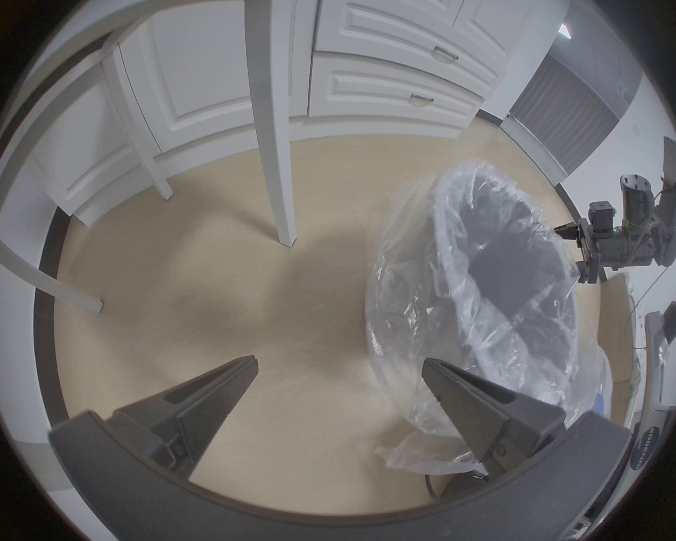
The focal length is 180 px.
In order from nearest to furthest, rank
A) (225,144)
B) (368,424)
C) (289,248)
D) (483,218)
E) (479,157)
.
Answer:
(483,218) → (368,424) → (289,248) → (225,144) → (479,157)

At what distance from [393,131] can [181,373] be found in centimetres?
92.3

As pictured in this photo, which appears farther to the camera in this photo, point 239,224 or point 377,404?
point 239,224

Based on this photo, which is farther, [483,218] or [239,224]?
[239,224]

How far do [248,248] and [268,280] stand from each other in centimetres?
8.0

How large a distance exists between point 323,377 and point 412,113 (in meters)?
0.831

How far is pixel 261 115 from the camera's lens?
12.6cm

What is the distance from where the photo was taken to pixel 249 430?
215 mm

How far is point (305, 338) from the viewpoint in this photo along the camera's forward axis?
288 millimetres

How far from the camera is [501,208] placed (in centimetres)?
16.9

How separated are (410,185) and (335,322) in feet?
1.396

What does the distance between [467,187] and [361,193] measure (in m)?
0.310

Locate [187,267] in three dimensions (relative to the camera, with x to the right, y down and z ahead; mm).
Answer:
(-296, -8, 297)

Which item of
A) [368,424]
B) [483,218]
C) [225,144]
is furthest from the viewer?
[225,144]

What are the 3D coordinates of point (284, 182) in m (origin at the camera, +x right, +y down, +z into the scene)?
(-0.065, -0.109, 0.205)

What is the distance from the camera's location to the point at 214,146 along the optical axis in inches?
14.77

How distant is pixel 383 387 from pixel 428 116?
88.1cm

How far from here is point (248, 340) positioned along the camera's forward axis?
0.271 meters

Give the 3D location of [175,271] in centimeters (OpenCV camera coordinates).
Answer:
(-32.3, -0.1, 28.9)

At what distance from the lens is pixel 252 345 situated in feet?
0.883

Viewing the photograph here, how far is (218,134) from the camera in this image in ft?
1.149

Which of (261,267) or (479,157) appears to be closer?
(261,267)

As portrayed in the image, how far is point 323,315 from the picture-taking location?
305mm
